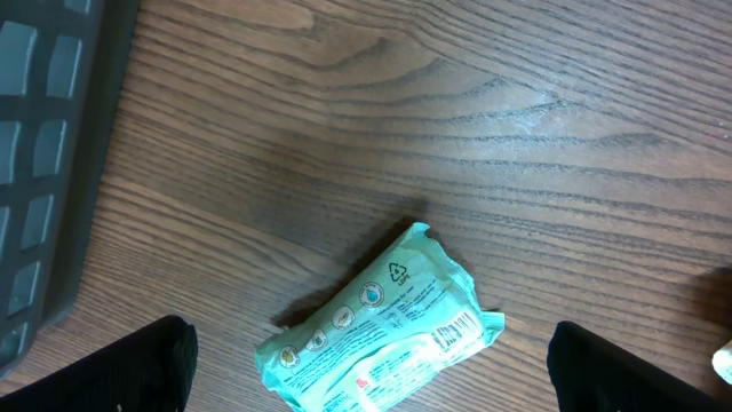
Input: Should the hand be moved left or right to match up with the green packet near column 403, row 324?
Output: Right.
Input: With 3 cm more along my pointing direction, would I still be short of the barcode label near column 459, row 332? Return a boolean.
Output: True
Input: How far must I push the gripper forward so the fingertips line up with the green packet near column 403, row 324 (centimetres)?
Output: About 7.6 cm.
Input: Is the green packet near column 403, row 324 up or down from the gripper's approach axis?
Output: Down.
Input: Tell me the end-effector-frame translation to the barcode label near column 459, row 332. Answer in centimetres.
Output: Right: 4.9 cm, down: 7.4 cm and forward: 7.7 cm.
